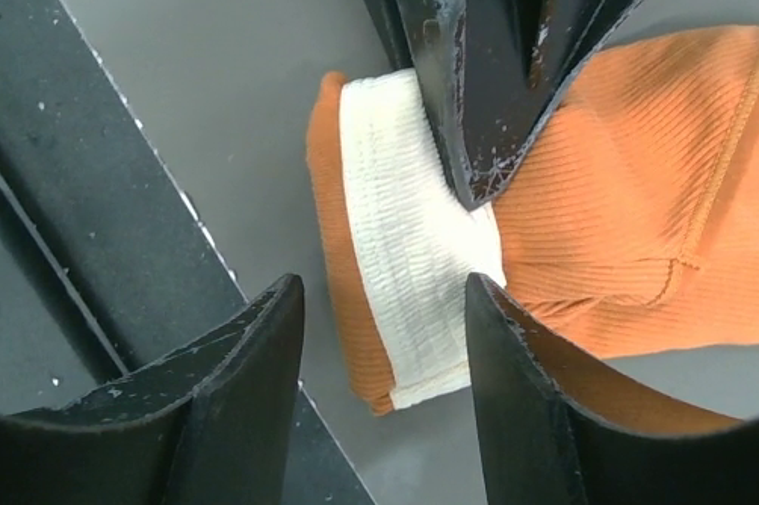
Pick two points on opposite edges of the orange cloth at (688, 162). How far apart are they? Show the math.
Real size: about 9.0 cm
Edges: (681, 34), (698, 345)
Apparent size = sqrt((698 - 681)^2 + (345 - 34)^2) = 311 px
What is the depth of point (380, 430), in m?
0.17
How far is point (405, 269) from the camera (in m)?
0.14
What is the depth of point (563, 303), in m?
0.16
